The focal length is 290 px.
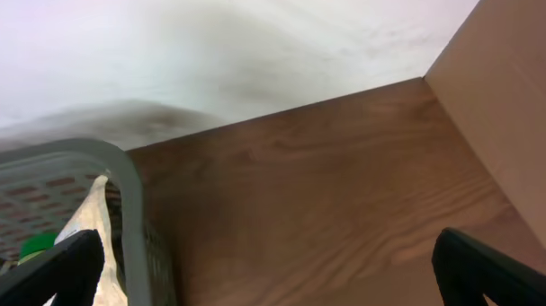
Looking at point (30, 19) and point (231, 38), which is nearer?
point (30, 19)

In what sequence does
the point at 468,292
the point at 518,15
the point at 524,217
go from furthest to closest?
the point at 524,217, the point at 518,15, the point at 468,292

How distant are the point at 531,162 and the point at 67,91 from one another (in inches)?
29.45

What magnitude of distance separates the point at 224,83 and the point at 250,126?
138mm

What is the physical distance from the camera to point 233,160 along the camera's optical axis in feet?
1.894

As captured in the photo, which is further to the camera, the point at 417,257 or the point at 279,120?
the point at 279,120

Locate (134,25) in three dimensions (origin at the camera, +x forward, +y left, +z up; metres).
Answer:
(0.355, 0.170, 0.157)

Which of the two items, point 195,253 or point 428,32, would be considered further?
point 428,32

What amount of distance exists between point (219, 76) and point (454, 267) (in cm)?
44.9

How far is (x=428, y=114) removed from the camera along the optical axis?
0.638m

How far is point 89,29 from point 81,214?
217mm

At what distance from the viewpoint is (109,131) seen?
0.516 meters

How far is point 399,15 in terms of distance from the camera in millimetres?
482

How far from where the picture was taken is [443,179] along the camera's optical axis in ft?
1.869

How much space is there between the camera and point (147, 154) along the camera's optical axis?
1.905ft

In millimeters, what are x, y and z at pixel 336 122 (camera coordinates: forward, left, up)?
(622, -137, 66)

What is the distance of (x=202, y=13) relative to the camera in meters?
0.369

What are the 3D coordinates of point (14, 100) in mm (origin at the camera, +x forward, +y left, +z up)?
(396, 354, 73)

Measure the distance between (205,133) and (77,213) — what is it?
32.7 centimetres

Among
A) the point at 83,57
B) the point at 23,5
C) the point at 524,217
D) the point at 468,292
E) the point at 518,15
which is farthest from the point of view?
the point at 524,217

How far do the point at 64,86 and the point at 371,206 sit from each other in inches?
20.83

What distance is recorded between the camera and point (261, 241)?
20.06 inches

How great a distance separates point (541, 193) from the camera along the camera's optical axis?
49.4cm
